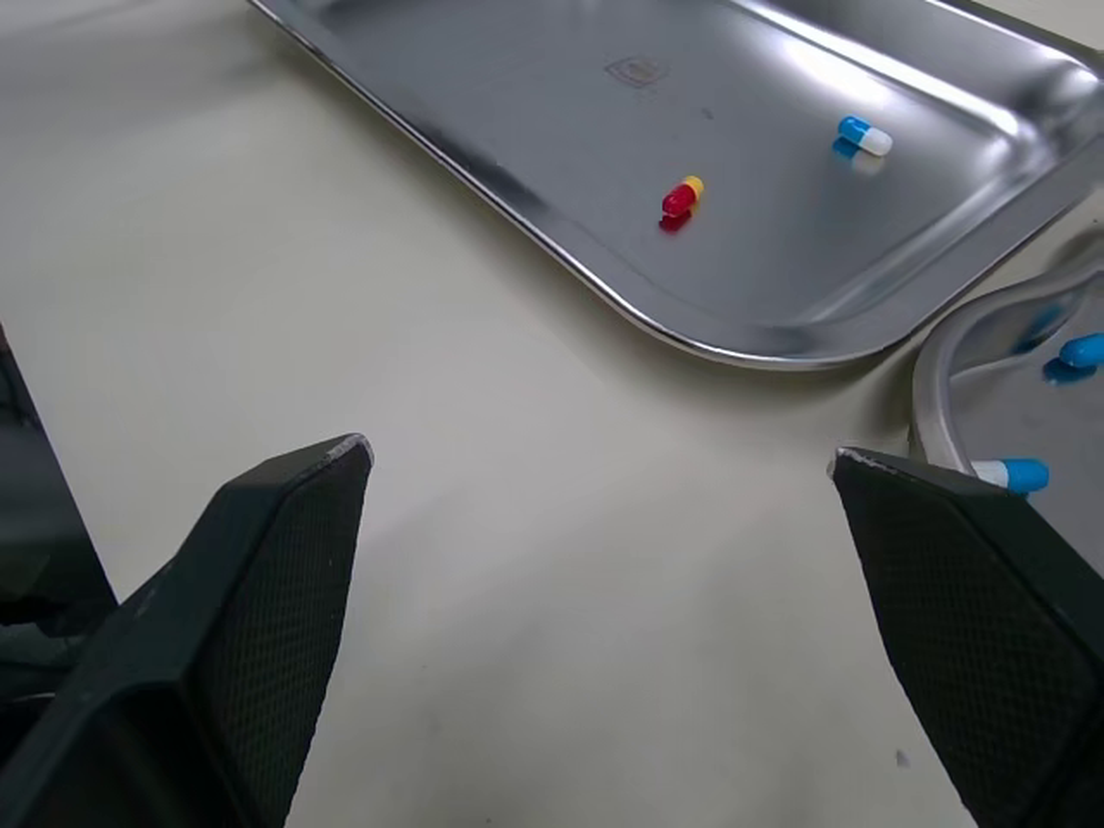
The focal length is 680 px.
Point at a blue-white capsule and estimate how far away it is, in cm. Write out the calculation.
Pixel: (856, 130)
Opposite edges: (841, 122), (889, 149)
Size in pixels = sqrt((889 - 841)^2 + (149 - 122)^2) = 55 px
Physical size ≈ 1.9 cm
Distance from the camera = focal length * physical size / size in pixels = 680 * 1.9 / 55 = 23.5 cm
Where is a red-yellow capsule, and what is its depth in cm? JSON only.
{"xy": [683, 197], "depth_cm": 20.7}
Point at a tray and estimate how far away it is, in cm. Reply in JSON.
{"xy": [573, 111], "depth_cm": 24.6}
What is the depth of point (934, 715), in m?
0.076
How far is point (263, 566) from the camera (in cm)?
6.5
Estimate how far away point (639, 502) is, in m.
0.153
